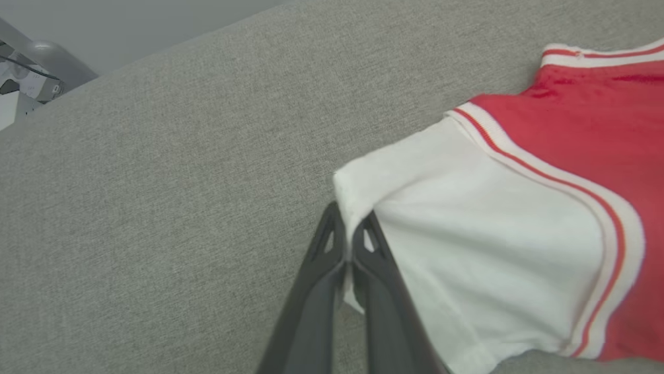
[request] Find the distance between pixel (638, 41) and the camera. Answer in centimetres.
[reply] about 18.7 centimetres
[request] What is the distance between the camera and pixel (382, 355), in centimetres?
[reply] about 6.0 centimetres
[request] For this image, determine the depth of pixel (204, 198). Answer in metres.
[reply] about 0.189 metres
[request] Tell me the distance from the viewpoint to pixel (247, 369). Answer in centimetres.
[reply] about 15.9 centimetres
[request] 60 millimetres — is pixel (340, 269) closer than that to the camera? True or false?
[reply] false
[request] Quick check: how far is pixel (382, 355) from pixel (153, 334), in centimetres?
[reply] about 15.9 centimetres
